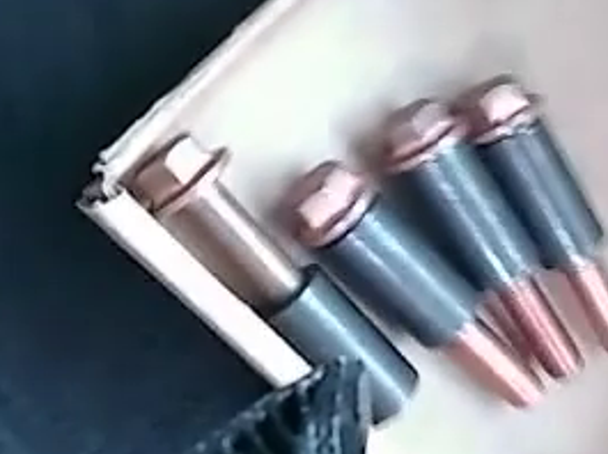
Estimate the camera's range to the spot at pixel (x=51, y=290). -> Roughly 22.1 cm.
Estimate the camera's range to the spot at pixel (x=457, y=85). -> Roughly 24.9 cm.
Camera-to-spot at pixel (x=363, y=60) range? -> Roughly 24.0 cm.
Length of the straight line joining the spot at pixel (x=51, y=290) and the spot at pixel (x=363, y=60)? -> Roughly 8.5 cm.
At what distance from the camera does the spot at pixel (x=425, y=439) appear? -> Roughly 24.7 cm.
